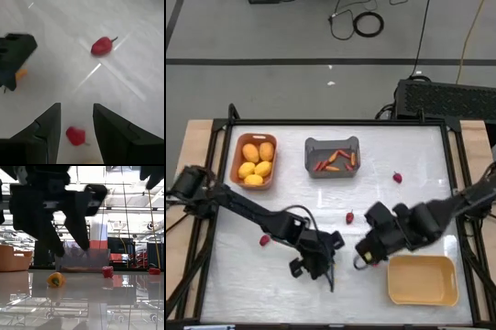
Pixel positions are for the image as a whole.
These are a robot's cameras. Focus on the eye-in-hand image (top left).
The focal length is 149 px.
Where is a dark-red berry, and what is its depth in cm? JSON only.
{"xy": [75, 135], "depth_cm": 25.3}
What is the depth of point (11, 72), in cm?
15.0
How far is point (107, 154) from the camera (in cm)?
8.0
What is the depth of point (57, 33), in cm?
30.1
